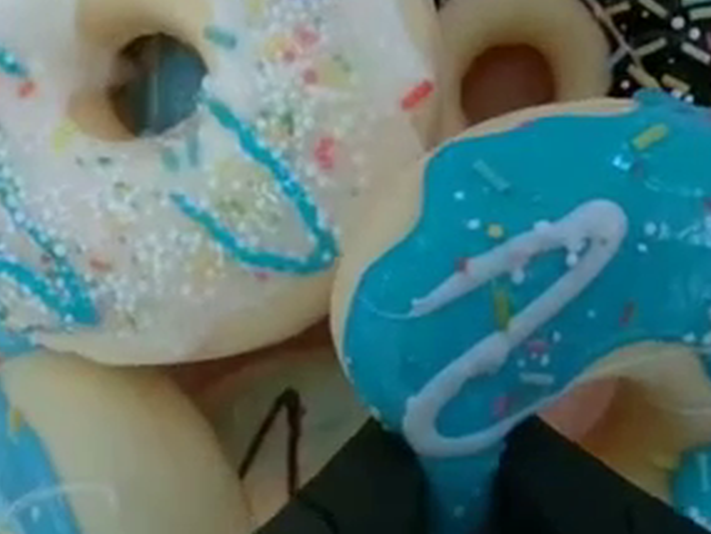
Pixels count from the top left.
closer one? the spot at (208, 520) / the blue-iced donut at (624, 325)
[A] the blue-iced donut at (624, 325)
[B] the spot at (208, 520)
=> [A] the blue-iced donut at (624, 325)
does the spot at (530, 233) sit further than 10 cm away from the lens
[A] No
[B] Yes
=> [A] No
